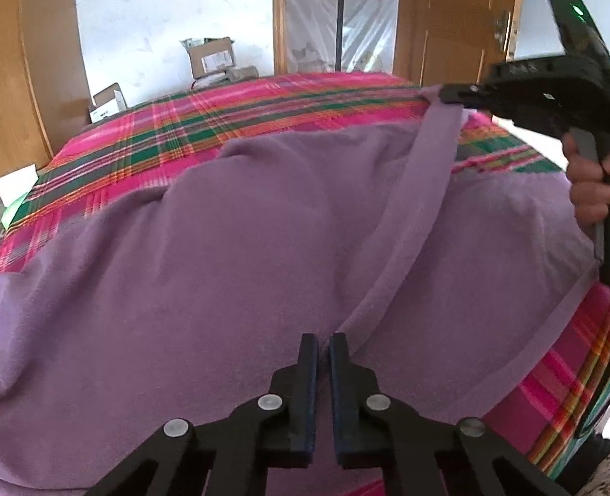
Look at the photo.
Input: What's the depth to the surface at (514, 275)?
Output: Approximately 172 millimeters
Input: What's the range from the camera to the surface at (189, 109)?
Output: Approximately 457 millimeters
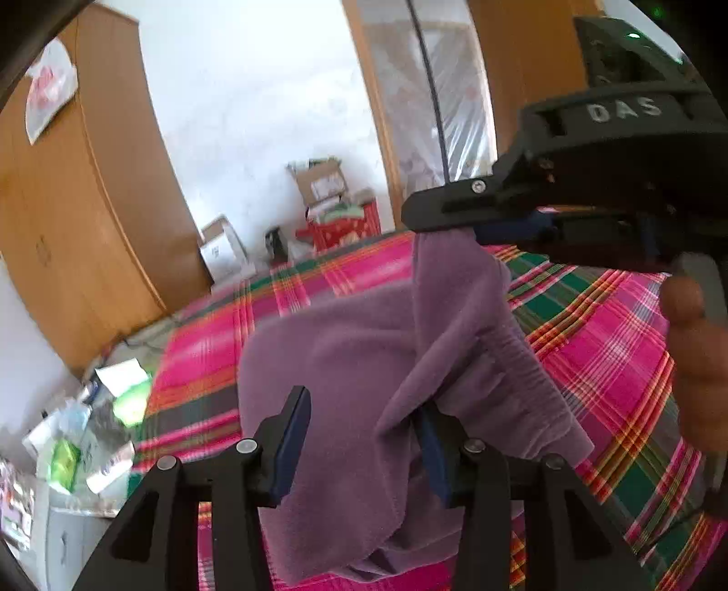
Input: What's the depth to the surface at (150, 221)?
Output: Approximately 747 millimeters
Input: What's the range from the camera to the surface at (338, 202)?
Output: Approximately 1060 millimeters
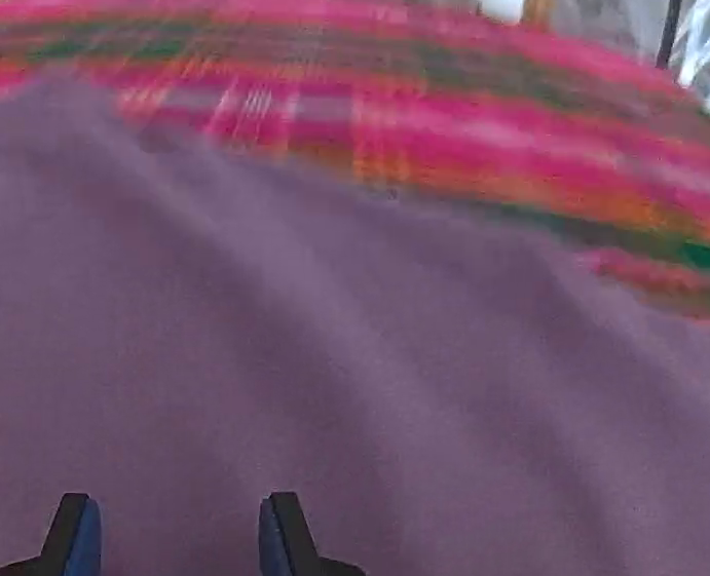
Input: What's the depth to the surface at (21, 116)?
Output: Approximately 257 millimeters
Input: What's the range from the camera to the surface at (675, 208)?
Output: Approximately 326 millimeters
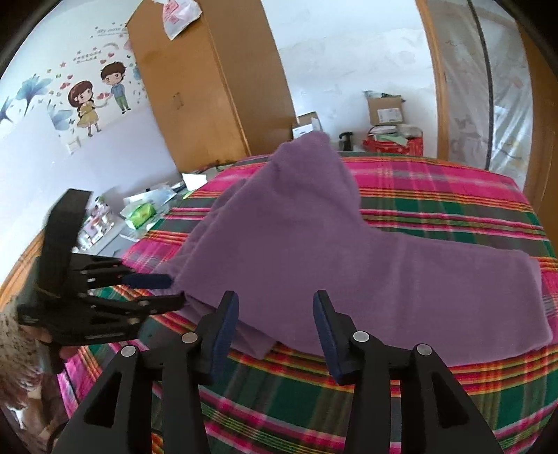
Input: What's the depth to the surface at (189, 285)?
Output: Approximately 163 millimeters
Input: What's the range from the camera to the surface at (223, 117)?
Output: Approximately 962 millimeters
